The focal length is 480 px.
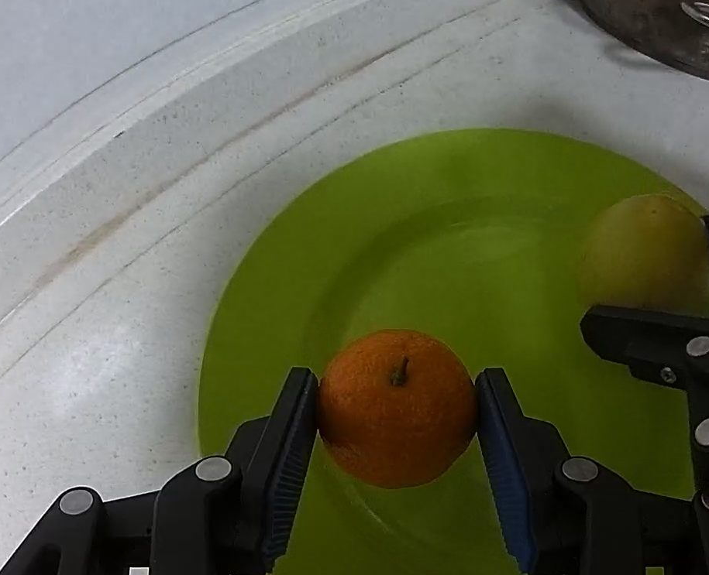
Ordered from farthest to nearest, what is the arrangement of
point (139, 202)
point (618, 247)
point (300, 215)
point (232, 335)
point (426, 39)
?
point (426, 39) > point (139, 202) > point (300, 215) > point (232, 335) > point (618, 247)

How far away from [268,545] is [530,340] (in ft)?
0.401

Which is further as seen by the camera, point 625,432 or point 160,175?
point 160,175

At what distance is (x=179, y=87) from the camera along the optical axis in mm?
202

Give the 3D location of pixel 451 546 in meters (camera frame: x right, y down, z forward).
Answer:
(0.028, 0.079, 0.127)

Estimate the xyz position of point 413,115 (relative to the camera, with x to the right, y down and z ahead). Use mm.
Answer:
(30, -91, 240)

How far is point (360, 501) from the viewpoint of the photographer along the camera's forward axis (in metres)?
0.137

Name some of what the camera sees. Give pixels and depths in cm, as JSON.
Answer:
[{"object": "desk", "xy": [108, 276], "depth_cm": 20.3}, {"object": "green plate", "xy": [278, 292], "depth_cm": 16.8}]

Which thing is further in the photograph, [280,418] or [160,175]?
[160,175]

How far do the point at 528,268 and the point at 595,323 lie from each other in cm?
5.2

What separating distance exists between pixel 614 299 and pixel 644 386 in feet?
0.140

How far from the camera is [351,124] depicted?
240 mm

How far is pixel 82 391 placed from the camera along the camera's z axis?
17.3 centimetres

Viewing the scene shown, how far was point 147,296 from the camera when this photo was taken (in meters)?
0.195

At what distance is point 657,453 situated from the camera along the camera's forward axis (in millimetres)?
131

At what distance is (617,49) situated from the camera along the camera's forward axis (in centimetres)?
26.7

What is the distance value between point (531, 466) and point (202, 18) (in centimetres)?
22.7

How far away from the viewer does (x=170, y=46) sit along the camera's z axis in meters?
0.194
